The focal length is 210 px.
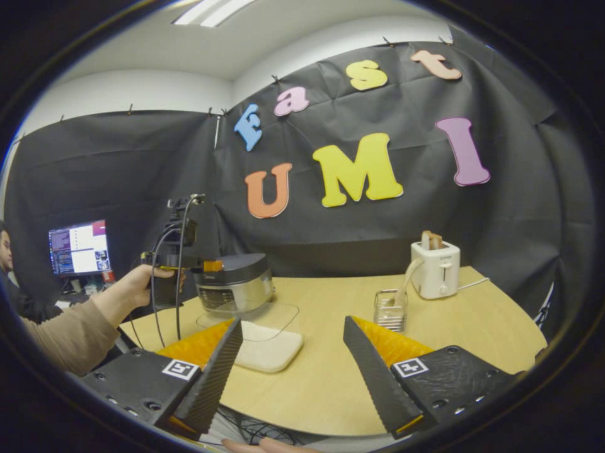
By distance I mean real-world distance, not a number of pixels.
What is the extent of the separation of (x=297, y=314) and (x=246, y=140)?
1.136 m

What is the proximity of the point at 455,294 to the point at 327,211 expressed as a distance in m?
0.650

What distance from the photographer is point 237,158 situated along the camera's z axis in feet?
3.948

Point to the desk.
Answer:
[455, 333]

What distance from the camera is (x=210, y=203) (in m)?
1.285

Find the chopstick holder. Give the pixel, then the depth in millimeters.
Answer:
(389, 310), 416 millimeters

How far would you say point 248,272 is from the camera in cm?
58.7

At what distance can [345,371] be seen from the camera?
289 millimetres

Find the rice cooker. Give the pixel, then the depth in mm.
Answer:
(231, 283), 552 mm

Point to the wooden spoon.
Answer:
(416,264)

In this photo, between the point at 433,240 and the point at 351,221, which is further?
the point at 351,221

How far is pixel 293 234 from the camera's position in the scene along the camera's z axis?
3.317 ft

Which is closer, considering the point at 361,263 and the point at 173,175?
the point at 361,263

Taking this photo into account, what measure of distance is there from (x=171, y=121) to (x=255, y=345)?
5.356 feet

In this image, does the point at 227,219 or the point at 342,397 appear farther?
the point at 227,219

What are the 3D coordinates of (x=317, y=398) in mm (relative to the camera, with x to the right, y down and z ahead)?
(31, 311, 222)

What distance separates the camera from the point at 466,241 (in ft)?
2.119

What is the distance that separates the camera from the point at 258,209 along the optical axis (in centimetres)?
113.1

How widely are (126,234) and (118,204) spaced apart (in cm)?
24.0

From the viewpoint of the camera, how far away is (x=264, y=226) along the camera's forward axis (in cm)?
110.3

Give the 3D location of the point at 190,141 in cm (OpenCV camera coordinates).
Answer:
(-73.8, -68.3, 116.2)
